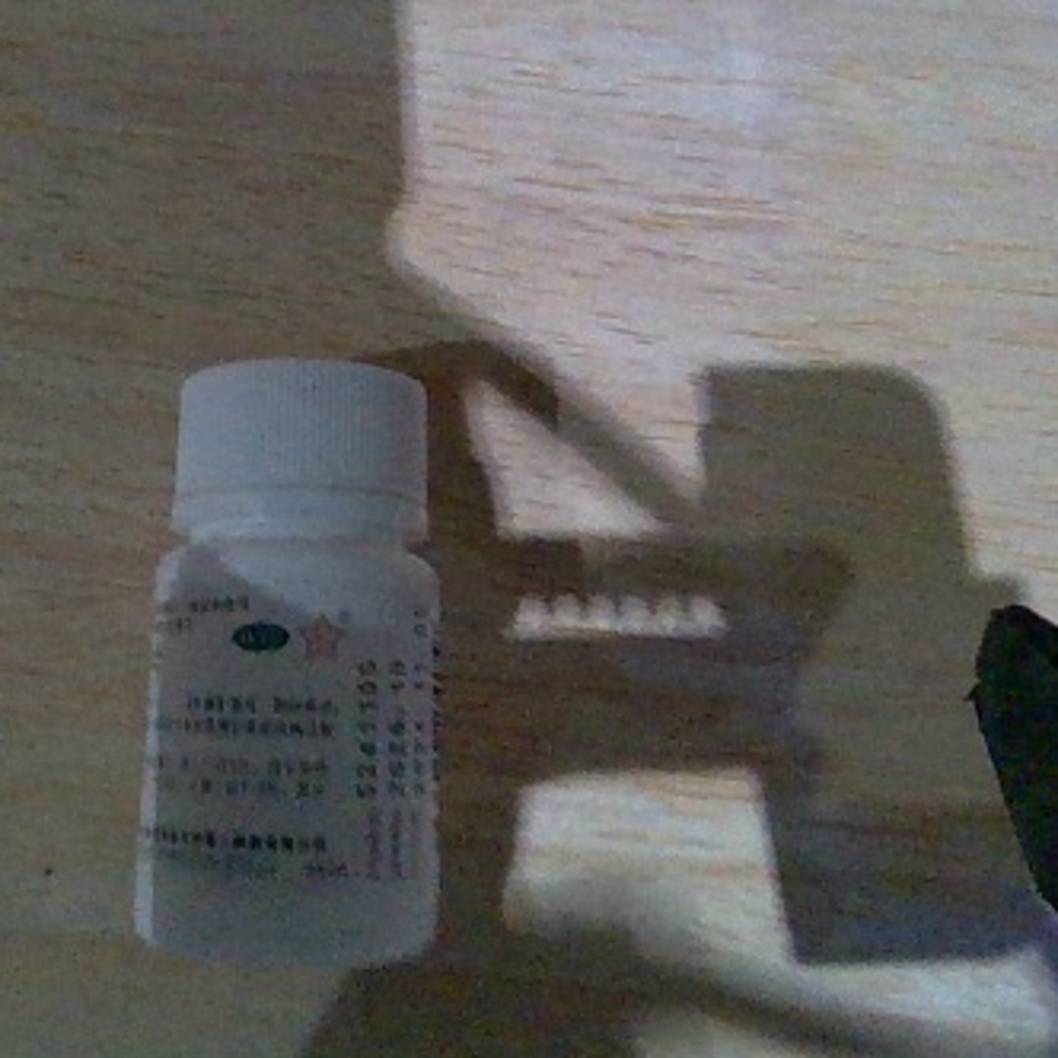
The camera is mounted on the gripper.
Find the medicine bottle and give the pixel.
(x=294, y=680)
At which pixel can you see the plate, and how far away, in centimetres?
I can't tell, because I don't see any plate.
